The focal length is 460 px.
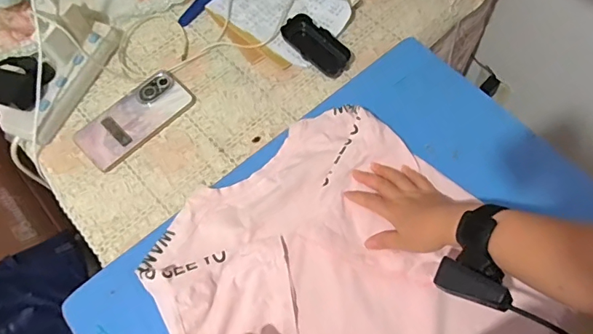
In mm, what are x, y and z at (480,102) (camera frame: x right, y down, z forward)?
(262, -92, 642)

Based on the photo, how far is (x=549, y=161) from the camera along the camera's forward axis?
581 millimetres

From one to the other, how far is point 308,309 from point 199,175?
0.241 meters

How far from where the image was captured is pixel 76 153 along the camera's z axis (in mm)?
671

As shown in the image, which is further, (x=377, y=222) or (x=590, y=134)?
(x=590, y=134)

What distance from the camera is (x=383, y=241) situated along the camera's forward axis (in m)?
0.537

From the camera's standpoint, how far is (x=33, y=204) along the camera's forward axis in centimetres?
102.5

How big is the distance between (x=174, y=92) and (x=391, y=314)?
43.8 cm

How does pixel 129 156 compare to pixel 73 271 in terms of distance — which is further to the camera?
pixel 73 271

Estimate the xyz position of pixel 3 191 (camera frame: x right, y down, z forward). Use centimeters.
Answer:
(-64.3, 5.4, 104.0)

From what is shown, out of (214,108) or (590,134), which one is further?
(590,134)

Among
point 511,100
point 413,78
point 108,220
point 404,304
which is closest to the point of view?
point 404,304

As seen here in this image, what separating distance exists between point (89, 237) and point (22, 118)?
195 millimetres

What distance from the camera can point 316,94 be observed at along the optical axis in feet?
2.267

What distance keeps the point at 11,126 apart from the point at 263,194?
376mm

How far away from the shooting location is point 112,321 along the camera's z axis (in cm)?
54.4

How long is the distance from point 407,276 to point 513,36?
2.124 feet

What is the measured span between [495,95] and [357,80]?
54.3 cm

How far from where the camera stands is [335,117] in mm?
631

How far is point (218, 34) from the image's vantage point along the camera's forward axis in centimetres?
74.7

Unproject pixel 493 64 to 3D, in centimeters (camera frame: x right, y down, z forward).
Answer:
(45.2, -23.5, 103.3)

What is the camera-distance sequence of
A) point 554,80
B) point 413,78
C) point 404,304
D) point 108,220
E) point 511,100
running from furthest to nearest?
point 511,100 > point 554,80 > point 413,78 > point 108,220 > point 404,304

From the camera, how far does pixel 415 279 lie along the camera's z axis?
537 millimetres
